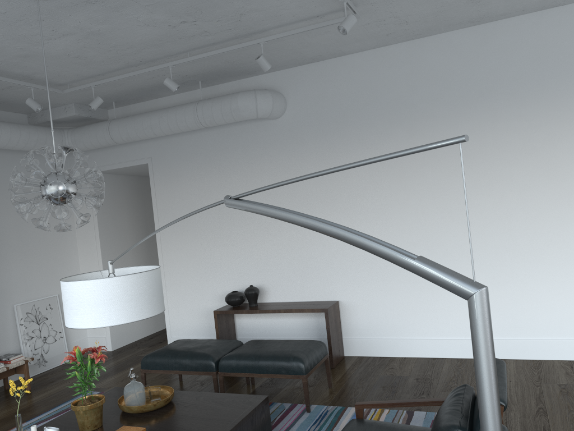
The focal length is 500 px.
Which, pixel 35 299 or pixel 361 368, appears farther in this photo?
pixel 35 299

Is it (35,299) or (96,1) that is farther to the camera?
(35,299)

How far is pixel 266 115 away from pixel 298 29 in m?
1.36

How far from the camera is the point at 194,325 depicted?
6.22 metres

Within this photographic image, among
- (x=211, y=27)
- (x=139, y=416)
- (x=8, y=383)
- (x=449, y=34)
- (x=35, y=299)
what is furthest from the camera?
(x=35, y=299)

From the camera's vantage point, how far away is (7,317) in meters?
5.85

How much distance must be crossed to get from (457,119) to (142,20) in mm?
3034

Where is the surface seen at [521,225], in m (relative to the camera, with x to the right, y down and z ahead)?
(2.22, 0.09, 4.71)

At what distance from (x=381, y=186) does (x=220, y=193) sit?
1952 millimetres

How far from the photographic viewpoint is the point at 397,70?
5079 millimetres

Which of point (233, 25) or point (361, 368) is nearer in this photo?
point (233, 25)

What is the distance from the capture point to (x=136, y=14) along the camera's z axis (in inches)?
145

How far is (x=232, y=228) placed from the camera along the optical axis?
594 cm

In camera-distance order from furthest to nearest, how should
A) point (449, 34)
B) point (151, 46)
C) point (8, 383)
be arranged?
point (8, 383) > point (449, 34) > point (151, 46)

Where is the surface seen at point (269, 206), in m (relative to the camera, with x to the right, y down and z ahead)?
(-0.04, -0.02, 1.11)

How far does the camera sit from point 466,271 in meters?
4.92

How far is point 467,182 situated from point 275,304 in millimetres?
2421

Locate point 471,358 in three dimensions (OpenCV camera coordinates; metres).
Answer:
(1.83, 1.42, 4.92)

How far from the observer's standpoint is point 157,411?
3.36 m

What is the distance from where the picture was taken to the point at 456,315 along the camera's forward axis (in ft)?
16.3

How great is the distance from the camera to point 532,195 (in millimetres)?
4656

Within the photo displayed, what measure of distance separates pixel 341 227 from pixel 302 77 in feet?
15.8

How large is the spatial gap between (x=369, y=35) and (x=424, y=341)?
3088mm
